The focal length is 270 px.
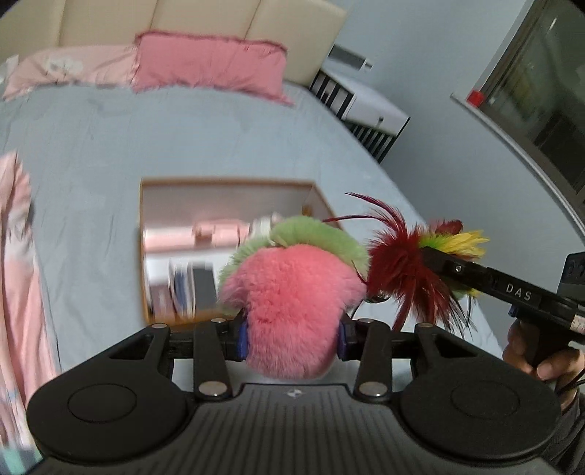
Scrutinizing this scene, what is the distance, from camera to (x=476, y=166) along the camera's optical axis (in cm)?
112.0

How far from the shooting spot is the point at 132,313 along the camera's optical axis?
0.32 metres

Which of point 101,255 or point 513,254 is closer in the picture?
point 101,255

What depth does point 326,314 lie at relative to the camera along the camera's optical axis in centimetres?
11.2

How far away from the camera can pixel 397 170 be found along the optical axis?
4.896 ft

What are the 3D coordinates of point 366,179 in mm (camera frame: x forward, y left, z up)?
(829, -238, 210)

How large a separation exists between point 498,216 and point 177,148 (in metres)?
1.39

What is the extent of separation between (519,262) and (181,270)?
56.72 inches

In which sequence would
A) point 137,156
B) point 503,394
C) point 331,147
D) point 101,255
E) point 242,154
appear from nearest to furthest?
1. point 503,394
2. point 101,255
3. point 137,156
4. point 242,154
5. point 331,147

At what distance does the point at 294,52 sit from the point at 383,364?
1.43m

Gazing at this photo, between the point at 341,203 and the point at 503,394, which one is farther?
the point at 341,203

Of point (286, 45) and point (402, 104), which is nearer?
point (286, 45)

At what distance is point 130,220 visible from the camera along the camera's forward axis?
0.41 metres

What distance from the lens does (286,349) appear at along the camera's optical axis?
0.348 feet

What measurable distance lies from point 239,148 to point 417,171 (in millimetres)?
1128

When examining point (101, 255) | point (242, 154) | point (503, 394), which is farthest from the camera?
point (242, 154)

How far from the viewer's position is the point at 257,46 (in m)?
0.96

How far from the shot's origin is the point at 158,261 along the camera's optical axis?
14.87 inches

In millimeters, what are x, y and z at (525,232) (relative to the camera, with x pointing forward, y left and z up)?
(961, -1133, 62)

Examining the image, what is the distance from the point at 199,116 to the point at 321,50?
0.86m

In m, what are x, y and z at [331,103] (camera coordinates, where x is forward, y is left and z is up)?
(1.247, -0.198, 0.722)

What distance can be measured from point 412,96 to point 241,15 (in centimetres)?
105.5

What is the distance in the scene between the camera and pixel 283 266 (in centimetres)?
12.4
